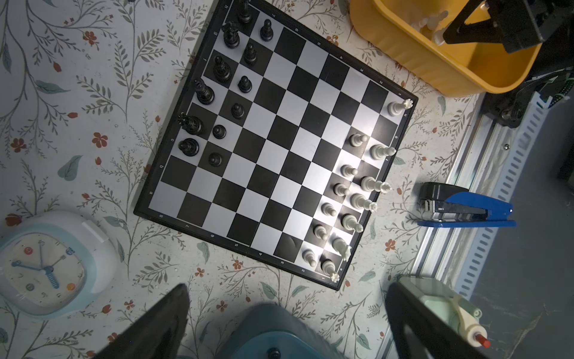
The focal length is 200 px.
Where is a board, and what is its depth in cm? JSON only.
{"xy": [248, 205], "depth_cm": 25.7}
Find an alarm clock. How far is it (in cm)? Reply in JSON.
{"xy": [58, 255], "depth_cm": 21.7}
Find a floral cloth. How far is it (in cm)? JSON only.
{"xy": [94, 59], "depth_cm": 23.2}
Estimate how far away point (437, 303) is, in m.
0.264
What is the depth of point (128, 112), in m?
0.242
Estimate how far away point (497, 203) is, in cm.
30.6
